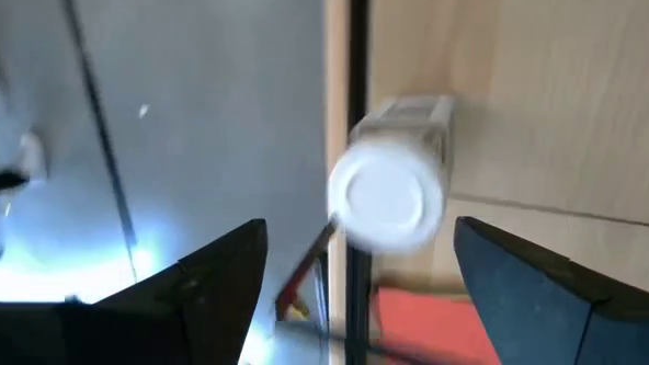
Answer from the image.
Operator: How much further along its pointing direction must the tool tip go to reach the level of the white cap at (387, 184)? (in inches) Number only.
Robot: 0.8
